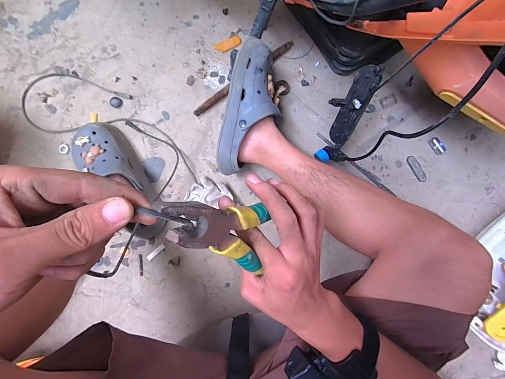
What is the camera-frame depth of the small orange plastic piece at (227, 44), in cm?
57.7
